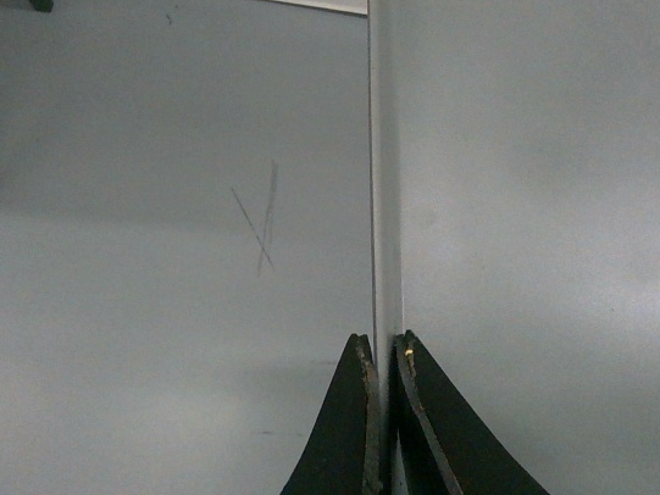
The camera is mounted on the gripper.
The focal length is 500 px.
Query: Tell me whether pixel (472, 440) is closer to the camera than pixel (483, 306).
Result: yes
Query: Which is nearest the camera out of pixel (417, 440) and pixel (406, 327)?
Result: pixel (417, 440)
Query: What's the z-distance of pixel (453, 14) from the camera? Measure in centimetres. Number only.
Result: 13.3
Query: What is the depth value of pixel (639, 331)? Measure in centimetres. Number only.
Result: 11.4
Query: Would you say pixel (508, 483) sits under 12 cm away from the camera?
Result: yes
